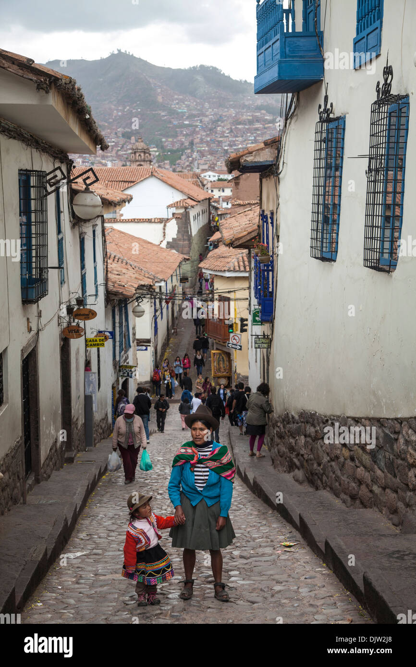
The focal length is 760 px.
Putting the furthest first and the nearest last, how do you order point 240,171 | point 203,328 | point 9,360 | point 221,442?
point 203,328 > point 221,442 > point 240,171 > point 9,360

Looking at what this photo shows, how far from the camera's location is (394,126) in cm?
702

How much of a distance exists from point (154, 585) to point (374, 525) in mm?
2208

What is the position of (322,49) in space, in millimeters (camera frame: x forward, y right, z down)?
(9766, 1465, -3656)

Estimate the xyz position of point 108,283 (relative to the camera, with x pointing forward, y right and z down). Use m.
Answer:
(21.00, -2.75, -1.37)

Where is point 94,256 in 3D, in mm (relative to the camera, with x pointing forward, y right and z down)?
(18031, -2694, -1840)

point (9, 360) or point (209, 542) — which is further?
point (9, 360)

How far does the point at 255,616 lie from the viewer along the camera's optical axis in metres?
5.59

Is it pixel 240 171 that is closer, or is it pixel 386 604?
pixel 386 604

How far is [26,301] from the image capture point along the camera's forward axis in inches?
372

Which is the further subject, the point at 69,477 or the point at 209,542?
the point at 69,477

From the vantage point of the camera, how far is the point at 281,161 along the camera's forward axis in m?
13.0

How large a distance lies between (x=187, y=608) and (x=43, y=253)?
20.9 ft

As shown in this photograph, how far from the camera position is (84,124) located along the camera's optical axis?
10.7 metres

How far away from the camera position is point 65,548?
805cm

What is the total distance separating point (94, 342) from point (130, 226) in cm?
3806

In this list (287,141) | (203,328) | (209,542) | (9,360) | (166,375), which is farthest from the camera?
(203,328)

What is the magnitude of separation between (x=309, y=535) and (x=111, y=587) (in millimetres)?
2046

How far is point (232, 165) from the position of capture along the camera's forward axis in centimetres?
1531

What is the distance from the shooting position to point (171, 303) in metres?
50.9

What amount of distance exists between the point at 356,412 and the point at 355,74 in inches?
145

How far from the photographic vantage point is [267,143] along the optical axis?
1403 cm
